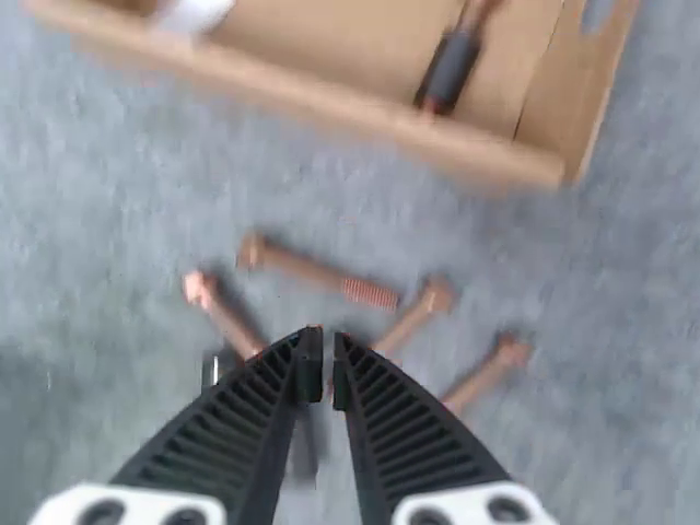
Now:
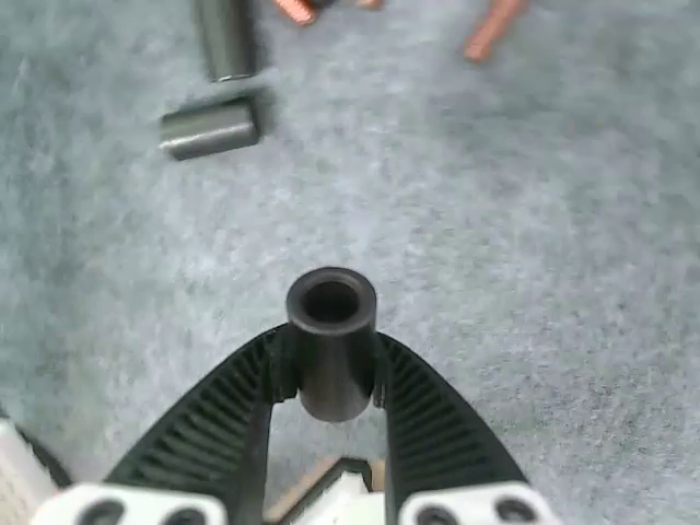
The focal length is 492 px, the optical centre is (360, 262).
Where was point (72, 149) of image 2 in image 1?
[65, 449]
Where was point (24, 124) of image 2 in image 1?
[31, 420]
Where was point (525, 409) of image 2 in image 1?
out of view
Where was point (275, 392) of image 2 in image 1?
on the gripper
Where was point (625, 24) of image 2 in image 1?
[528, 449]
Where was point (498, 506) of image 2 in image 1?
on the gripper
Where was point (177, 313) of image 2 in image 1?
out of view
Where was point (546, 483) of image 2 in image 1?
out of view
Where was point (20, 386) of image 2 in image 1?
out of view
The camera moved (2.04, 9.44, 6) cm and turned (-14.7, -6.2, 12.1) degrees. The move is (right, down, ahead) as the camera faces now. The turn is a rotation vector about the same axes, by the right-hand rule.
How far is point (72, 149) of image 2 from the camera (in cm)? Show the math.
In image 1: (65, 449)
Lens distortion: small
Corrected for the turn = (65, 449) rotated by (14.7, 6.2, -12.1) degrees = (178, 354)
Shift in y = 354 - 149 = 205 px
Pixels from centre = 354 - 262 = 92 px
Depth = (focal length · move down - pixels from centre · move ahead) / shift = (492 · 9.44 - 92 · 6) / 205 = (4644.48 - 552) / 205 = 4092.48 / 205 = 20.0 cm
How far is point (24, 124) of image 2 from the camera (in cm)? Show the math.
In image 1: (31, 420)
Lens distortion: small
Corrected for the turn = (31, 420) rotated by (14.7, 6.2, -12.1) degrees = (142, 336)
Shift in y = 336 - 124 = 212 px
Pixels from centre = 336 - 262 = 74 px
Depth = (focal length · move down - pixels from centre · move ahead) / shift = (492 · 9.44 - 74 · 6) / 212 = (4644.48 - 444) / 212 = 4200.48 / 212 = 19.8 cm
